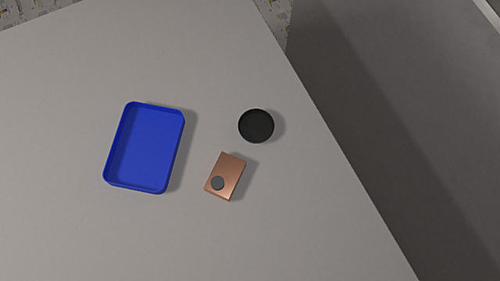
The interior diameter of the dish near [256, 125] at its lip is 76 millimeters.
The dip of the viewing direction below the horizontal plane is 70 degrees.
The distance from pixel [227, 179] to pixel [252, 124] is 141 millimeters.
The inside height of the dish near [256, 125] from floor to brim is 16 millimeters.
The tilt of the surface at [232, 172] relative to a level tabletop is 0 degrees.
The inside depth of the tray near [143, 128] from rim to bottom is 25 millimeters.
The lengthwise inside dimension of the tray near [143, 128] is 182 millimeters.
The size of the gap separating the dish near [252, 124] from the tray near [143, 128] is 118 millimeters.
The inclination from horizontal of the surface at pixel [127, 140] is 0 degrees.
